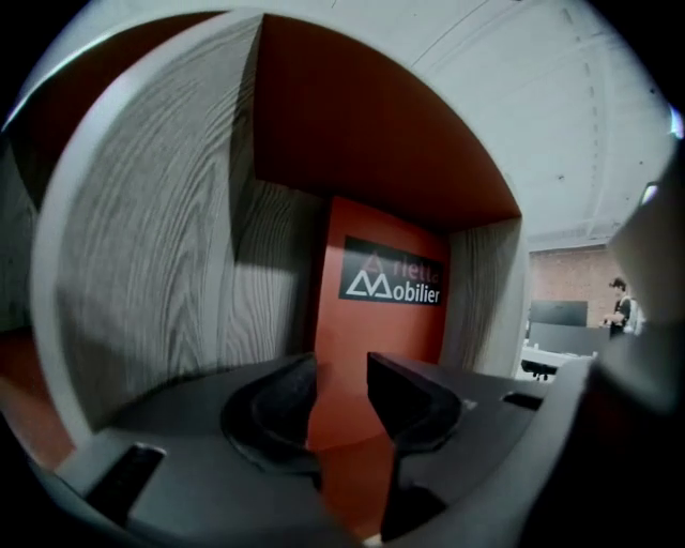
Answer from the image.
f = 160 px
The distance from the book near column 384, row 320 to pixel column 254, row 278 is 5.2 inches.
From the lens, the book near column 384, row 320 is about 6.1 inches away.
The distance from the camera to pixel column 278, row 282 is 5.8 inches.
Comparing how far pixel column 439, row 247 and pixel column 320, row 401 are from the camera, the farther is pixel column 439, row 247.
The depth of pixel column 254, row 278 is 5.4 inches.
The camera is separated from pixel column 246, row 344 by 5.2 inches.
